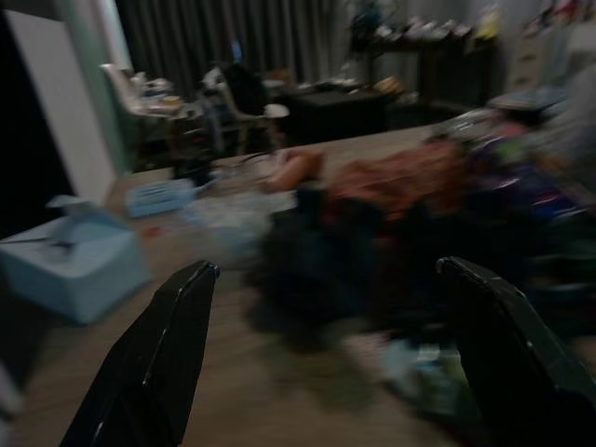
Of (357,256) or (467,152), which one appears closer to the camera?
(357,256)

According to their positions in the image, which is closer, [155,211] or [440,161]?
[440,161]

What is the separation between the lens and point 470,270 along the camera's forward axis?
9.7 cm

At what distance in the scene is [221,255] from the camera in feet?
1.136

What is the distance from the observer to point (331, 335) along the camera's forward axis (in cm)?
27.1

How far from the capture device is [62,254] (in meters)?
0.316

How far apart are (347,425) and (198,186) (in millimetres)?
397

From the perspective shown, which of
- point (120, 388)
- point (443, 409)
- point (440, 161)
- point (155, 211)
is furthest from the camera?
point (155, 211)

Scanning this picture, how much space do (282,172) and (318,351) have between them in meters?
0.292

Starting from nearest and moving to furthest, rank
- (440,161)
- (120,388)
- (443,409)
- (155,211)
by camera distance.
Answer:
1. (120,388)
2. (443,409)
3. (440,161)
4. (155,211)

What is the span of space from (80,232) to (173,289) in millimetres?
297

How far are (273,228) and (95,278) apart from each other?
15.1 cm

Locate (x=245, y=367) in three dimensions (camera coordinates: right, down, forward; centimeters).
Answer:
(-3.8, 9.8, 25.4)

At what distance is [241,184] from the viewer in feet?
1.764

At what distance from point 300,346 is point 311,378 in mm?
28

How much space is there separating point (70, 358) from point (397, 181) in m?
0.292

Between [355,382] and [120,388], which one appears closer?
[120,388]

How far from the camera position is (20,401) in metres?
0.245

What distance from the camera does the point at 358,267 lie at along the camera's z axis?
0.256 meters

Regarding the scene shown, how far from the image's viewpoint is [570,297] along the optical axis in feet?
0.858

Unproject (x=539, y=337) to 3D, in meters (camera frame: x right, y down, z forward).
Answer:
(0.044, 0.022, 0.071)

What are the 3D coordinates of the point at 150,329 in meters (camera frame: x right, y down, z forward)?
(-0.030, 0.021, 0.075)

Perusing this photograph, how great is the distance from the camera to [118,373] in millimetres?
67
